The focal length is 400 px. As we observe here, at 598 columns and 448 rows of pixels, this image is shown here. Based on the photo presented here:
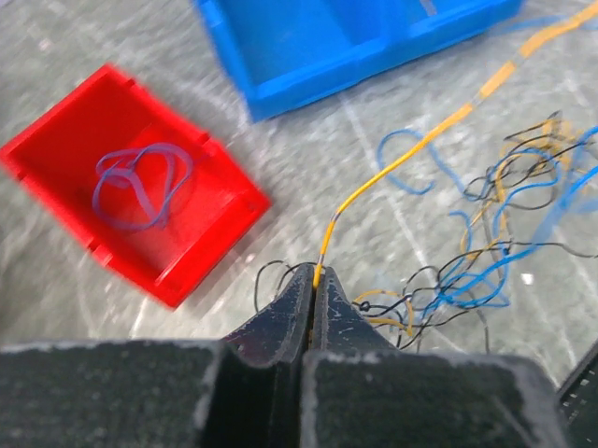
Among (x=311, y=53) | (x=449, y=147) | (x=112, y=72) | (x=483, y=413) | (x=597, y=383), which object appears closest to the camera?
(x=483, y=413)

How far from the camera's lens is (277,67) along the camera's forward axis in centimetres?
43.6

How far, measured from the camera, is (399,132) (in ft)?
1.299

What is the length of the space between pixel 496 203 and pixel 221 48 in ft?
0.903

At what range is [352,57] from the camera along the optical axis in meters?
0.367

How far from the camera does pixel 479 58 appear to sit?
41.8 centimetres

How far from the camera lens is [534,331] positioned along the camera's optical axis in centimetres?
31.6

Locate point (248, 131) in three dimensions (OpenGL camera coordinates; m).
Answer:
(-0.050, 0.094, -0.414)

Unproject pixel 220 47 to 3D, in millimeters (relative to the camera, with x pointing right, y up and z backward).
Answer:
(-63, 143, -332)

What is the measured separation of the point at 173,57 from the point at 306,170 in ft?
0.685

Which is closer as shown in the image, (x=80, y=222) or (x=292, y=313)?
(x=292, y=313)

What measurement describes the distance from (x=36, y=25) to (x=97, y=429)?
60.0 cm

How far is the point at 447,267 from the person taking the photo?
0.343m

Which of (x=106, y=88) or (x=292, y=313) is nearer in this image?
(x=292, y=313)

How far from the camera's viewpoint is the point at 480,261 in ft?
1.120

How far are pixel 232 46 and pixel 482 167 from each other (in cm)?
25.0

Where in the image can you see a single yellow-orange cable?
(408, 154)

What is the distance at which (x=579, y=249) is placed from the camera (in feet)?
1.098
